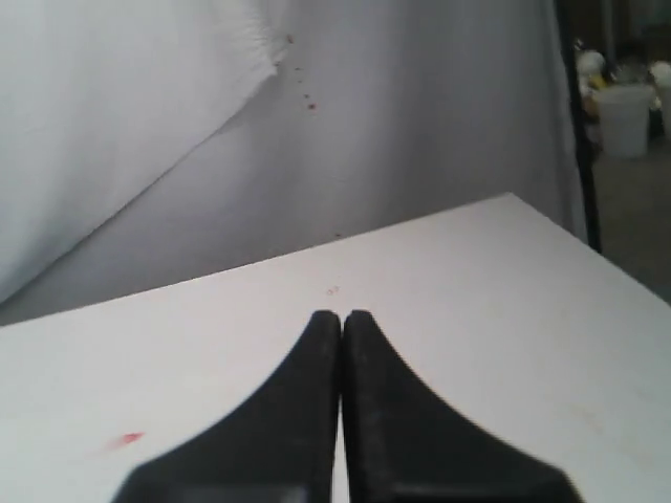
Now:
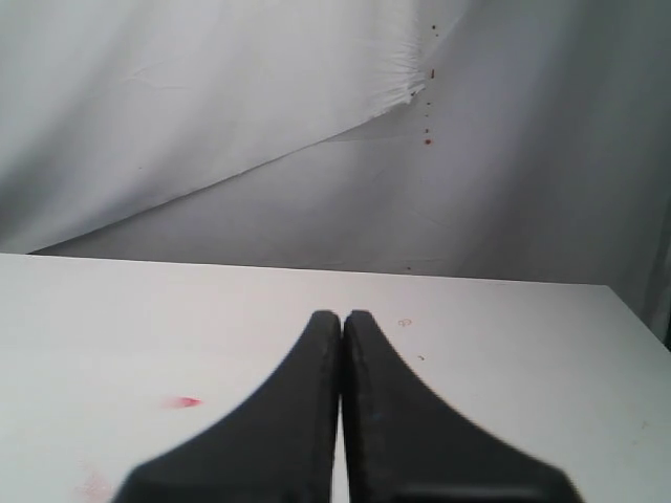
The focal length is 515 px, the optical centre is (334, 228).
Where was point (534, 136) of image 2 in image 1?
[408, 70]
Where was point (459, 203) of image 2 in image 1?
[361, 156]
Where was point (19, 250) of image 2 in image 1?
out of view
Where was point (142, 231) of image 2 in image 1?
[58, 283]
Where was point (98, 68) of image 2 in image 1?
out of view
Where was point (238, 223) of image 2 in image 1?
[154, 244]
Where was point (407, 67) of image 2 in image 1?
[264, 40]
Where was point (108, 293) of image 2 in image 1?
[39, 357]
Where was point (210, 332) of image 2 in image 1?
[149, 361]
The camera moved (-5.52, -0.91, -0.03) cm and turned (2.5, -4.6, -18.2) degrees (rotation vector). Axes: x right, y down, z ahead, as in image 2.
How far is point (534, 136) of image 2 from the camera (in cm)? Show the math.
Match in image 1: (408, 70)
Lens distortion: small
Corrected for the turn = (408, 70) rotated by (-2.5, 4.6, 18.2) degrees = (492, 129)
Shift in x = 492 − 534 = -42 px
Pixels from centre = 492 − 334 = 158 px
Depth = (focal length × move right − pixels from centre × move ahead) ÷ shift = (515 × (-5.52) − 158 × (-0.03)) ÷ (-42) = (-2842.8 − (-4.74)) ÷ (-42) = -2838.06 ÷ (-42) = 67.6 cm
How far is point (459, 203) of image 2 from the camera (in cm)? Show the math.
Match in image 1: (361, 156)
Lens distortion: small
Corrected for the turn = (361, 156) rotated by (-2.5, 4.6, 18.2) degrees = (420, 196)
Shift in x = 420 − 459 = -39 px
Pixels from centre = 420 − 334 = 86 px
Depth = (focal length × move right − pixels from centre × move ahead) ÷ shift = (515 × (-5.52) − 86 × (-0.03)) ÷ (-39) = (-2842.8 − (-2.58)) ÷ (-39) = -2840.22 ÷ (-39) = 72.8 cm
